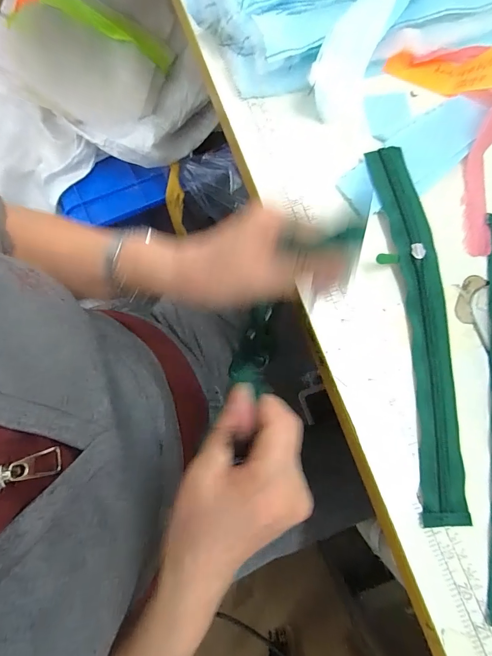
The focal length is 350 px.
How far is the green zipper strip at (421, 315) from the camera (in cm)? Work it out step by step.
Opposite edges: (392, 147), (452, 525)
Actual size ≈ 29.5 cm
Size in pixels = √((452 − 392)² + (525 − 147)²) = 383 px
Distance from the camera = focal length × actual size ÷ size in pixels = 350 × 29.5 ÷ 383 = 27.0 cm
